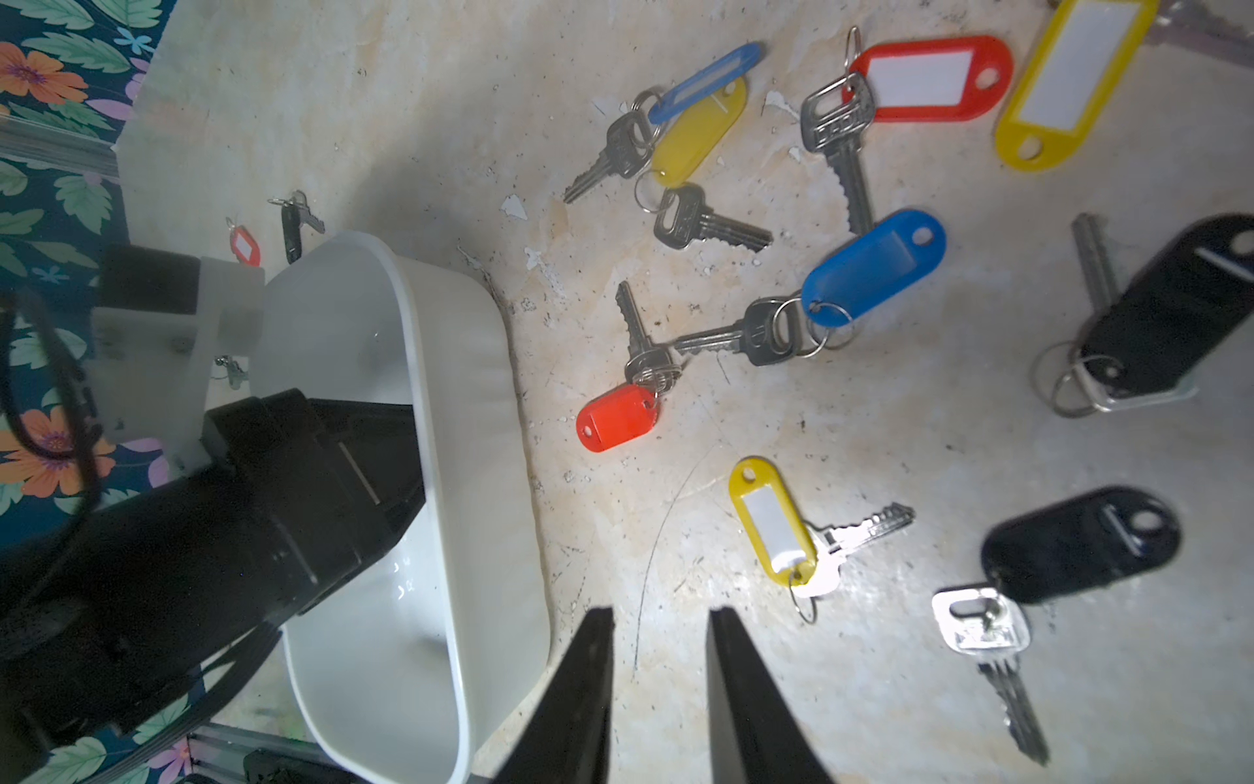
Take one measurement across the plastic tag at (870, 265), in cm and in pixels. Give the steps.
True size ≈ 2.1 cm
Edges: (854, 241), (891, 296)
Size in the image = √((891 − 854)² + (296 − 241)²) = 66 px
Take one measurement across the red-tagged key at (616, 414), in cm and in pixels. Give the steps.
True size ≈ 2.3 cm
Edges: (606, 394), (629, 440)
Size in the image = √((629 − 606)² + (440 − 394)²) = 51 px
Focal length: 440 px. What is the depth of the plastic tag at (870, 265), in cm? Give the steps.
Depth = focal length × true size / size in the image = 440 × 2.1 / 66 = 14.0 cm
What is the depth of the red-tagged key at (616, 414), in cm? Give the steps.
Depth = focal length × true size / size in the image = 440 × 2.3 / 51 = 19.8 cm
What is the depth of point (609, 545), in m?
0.22
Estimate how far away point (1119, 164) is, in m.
0.12
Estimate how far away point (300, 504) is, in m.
0.14
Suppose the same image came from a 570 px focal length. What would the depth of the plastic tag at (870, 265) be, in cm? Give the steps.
Depth = focal length × true size / size in the image = 570 × 2.1 / 66 = 18.1 cm
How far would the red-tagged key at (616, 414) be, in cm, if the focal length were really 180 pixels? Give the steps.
Depth = focal length × true size / size in the image = 180 × 2.3 / 51 = 8.1 cm
